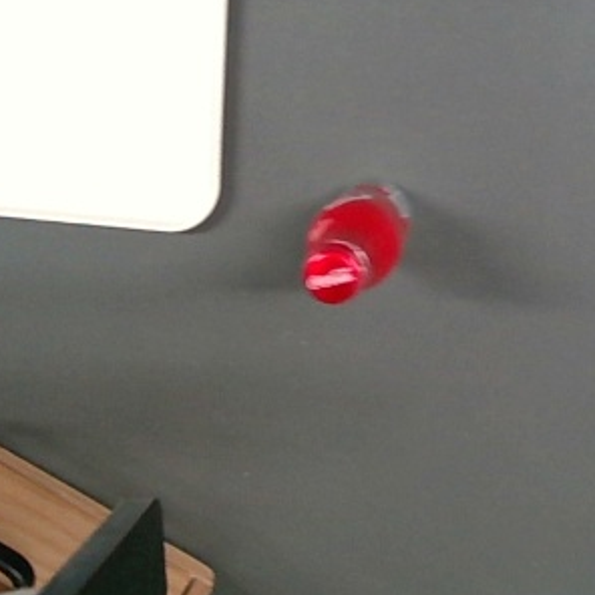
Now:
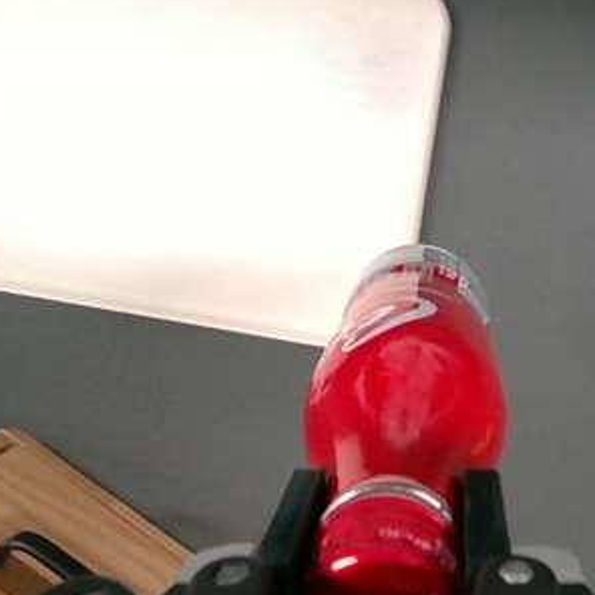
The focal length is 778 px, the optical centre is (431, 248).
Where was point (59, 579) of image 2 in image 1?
out of view
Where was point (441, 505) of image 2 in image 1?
moved
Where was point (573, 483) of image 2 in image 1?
[417, 355]
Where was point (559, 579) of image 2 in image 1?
on the gripper
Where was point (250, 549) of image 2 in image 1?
on the gripper
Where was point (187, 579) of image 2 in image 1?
on the gripper
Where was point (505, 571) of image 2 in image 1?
on the gripper
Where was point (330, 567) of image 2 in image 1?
moved
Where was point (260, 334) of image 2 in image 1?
[71, 222]
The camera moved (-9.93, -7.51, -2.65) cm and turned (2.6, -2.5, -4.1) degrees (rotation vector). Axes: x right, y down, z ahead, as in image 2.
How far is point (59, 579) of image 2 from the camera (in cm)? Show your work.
Match in image 1: out of view, so can't triangulate
Estimated depth ~ 49.5 cm
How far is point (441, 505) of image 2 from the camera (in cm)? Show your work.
Match in image 1: it moved, so can't triangulate
Estimated depth ~ 13.5 cm
